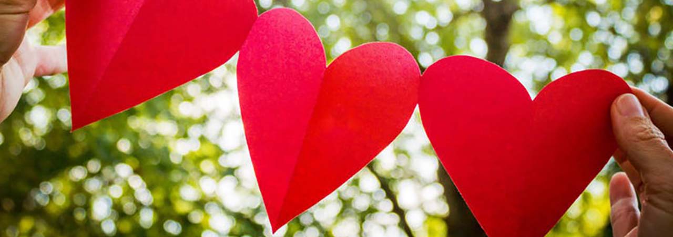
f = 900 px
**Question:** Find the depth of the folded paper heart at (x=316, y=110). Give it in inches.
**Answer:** about 20.5 in

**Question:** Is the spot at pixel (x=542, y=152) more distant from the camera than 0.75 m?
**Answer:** no

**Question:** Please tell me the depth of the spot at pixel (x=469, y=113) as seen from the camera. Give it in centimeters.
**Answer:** about 52.6 cm

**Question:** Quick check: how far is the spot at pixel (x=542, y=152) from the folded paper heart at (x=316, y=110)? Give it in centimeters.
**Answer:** about 13.3 cm

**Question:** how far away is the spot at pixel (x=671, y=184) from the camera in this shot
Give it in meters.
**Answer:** about 0.510 m

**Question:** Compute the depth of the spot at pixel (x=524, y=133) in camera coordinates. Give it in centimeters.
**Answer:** about 52.6 cm

